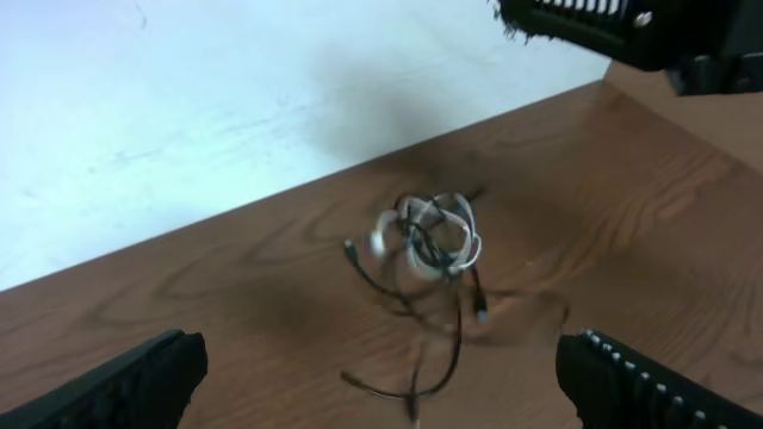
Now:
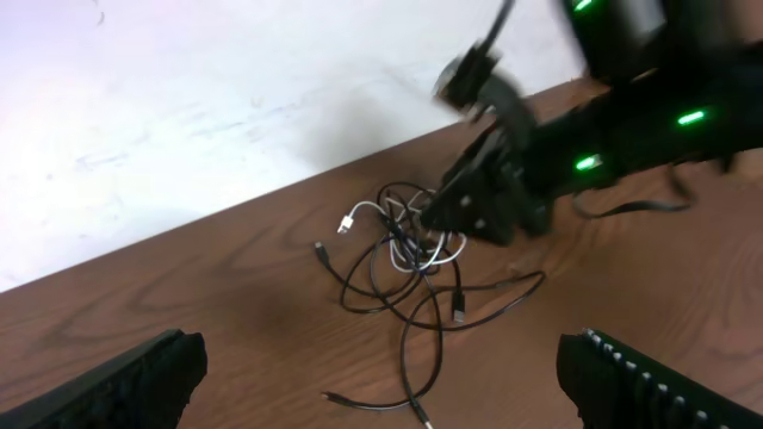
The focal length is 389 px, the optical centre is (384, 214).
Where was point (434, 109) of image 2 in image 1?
[456, 108]
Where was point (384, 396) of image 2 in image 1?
[401, 386]
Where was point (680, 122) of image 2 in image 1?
moved
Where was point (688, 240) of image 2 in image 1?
[710, 243]
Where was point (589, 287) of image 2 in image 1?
[607, 288]
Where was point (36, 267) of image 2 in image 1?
[74, 253]
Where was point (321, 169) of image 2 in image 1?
[344, 165]
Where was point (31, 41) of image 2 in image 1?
[80, 41]
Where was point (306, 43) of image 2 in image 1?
[333, 42]
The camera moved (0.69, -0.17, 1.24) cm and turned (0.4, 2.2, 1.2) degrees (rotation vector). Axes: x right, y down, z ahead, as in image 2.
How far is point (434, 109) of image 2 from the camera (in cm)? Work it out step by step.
In image 1: (456, 108)
Lens distortion: small
Corrected for the turn = (456, 108) rotated by (-0.4, -2.2, -1.2) degrees = (438, 110)
Parallax in x = 438 - 434 = 4 px, too small to triangulate
Depth by eye: about 71.1 cm
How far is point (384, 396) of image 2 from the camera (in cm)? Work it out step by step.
In image 1: (401, 386)
Lens distortion: small
Corrected for the turn = (401, 386) rotated by (-0.4, -2.2, -1.2) degrees = (390, 389)
Parallax in y = 389 - 396 = -7 px, too small to triangulate
Depth by eye: about 43.5 cm
